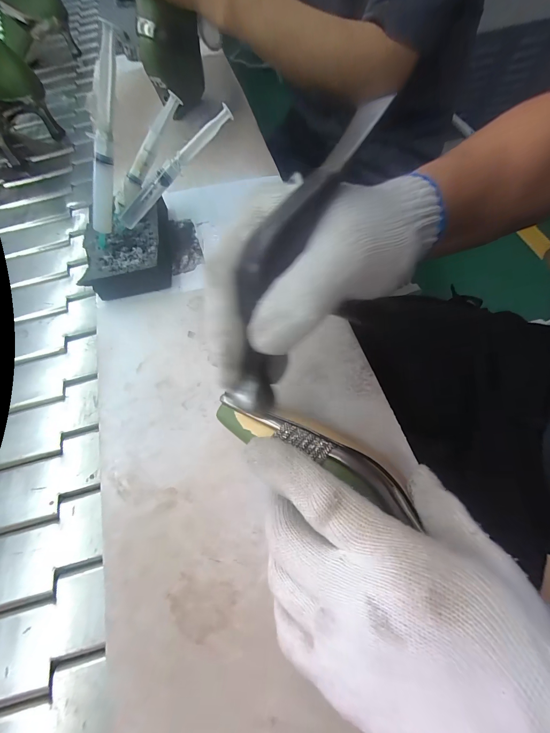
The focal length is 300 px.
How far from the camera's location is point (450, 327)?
1.507 ft

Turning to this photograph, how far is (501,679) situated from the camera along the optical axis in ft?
0.344

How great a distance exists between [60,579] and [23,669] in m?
0.061

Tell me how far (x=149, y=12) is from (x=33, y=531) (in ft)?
2.020

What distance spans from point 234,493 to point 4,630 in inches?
9.14

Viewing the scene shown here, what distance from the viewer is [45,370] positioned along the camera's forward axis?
0.367 m

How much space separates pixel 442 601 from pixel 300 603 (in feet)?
0.219

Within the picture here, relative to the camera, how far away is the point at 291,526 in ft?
0.522

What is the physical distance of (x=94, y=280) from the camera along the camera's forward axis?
0.305 metres

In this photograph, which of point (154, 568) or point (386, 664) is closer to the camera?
point (386, 664)

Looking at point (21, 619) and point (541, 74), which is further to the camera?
point (541, 74)

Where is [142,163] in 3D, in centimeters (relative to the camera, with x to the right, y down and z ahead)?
(-14.0, -21.4, 32.0)

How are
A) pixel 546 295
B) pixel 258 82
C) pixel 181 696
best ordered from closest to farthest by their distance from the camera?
pixel 181 696 → pixel 258 82 → pixel 546 295

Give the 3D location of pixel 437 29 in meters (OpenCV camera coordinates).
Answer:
(0.227, -0.472, 0.426)

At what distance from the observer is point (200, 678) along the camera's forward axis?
19.3 centimetres

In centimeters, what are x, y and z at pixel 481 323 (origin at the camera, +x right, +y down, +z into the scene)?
(30.3, -6.2, 44.7)

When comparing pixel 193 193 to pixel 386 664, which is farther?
pixel 193 193

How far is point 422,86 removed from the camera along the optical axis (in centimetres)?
53.7

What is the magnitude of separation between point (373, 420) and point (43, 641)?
32.9cm

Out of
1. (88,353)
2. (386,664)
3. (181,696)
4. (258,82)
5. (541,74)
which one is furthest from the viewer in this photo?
(541,74)

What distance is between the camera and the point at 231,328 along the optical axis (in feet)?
0.517

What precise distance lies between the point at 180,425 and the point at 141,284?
6.30 inches

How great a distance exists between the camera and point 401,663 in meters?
0.116
